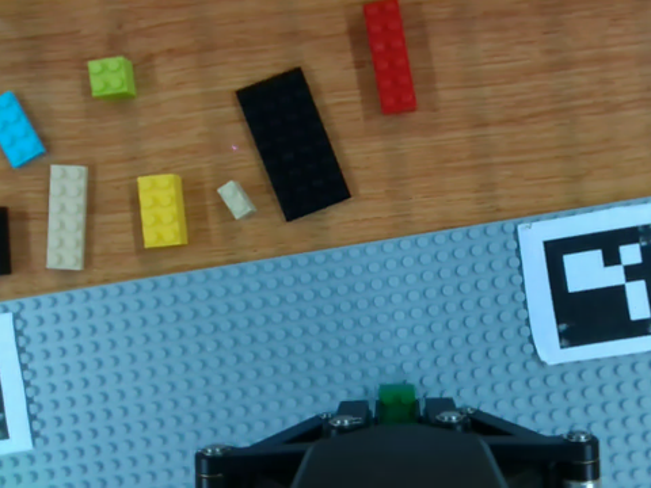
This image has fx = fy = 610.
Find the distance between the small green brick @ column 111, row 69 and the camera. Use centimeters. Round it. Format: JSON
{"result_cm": 27}
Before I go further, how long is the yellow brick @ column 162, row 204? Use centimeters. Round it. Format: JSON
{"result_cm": 3}
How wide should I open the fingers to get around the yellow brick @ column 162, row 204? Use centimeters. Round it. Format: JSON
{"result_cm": 2}
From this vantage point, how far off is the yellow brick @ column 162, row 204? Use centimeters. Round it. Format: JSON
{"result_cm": 27}
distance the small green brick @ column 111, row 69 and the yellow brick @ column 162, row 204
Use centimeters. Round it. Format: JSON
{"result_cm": 6}
